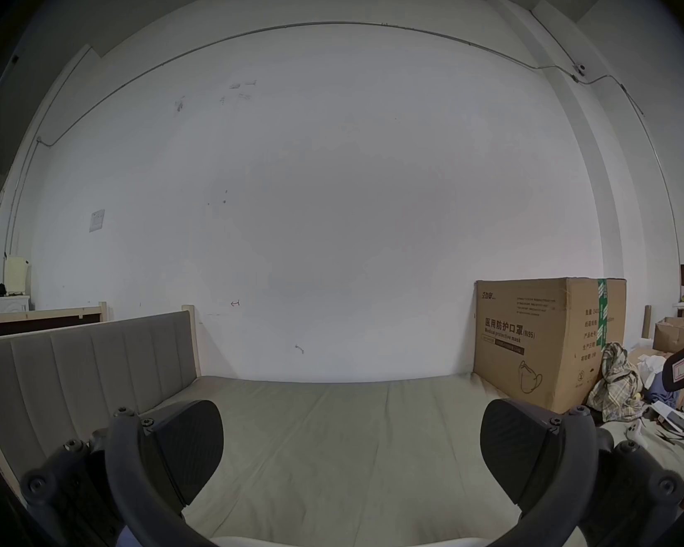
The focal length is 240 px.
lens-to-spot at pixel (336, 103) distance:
120.0 cm
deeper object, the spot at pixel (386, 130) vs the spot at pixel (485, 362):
The spot at pixel (386, 130)
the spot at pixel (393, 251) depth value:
114.3 cm
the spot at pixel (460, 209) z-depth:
115.0 cm
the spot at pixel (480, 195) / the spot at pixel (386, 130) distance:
65.3 cm
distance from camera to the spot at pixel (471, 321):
112.4 cm
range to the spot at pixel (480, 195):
115.3 cm
